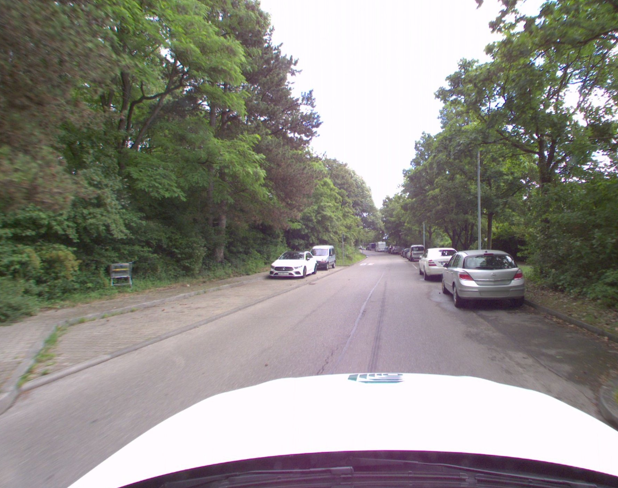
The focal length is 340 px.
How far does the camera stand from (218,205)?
55.3 feet

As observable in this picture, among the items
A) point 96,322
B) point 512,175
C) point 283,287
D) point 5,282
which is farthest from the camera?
point 512,175

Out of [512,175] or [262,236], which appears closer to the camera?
[512,175]

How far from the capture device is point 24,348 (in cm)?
570

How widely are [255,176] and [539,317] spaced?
11510 mm

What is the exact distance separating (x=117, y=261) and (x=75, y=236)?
1543 millimetres

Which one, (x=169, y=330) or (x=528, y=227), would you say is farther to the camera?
(x=528, y=227)

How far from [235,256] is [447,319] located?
16.6 m

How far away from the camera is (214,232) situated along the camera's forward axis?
1903 cm

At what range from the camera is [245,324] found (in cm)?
735

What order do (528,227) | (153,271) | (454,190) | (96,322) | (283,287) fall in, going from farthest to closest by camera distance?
(454,190)
(153,271)
(283,287)
(528,227)
(96,322)

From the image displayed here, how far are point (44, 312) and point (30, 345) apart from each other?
3556 mm

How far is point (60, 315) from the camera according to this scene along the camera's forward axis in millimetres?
8346

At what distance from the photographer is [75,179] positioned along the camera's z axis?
6.32m

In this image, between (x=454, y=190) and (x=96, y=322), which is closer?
(x=96, y=322)

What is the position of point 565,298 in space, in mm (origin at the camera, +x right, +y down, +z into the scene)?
(5922, 1263, 6864)

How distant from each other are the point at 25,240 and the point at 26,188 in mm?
6069

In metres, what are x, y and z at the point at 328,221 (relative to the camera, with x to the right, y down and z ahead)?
(2.02, -2.11, 31.61)

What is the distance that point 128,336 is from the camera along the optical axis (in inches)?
256

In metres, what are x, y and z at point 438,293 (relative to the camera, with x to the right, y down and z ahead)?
(4.35, 1.61, 10.63)

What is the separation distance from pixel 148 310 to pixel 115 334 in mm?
2788

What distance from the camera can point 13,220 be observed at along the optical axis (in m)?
9.64

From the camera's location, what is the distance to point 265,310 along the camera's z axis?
892 centimetres
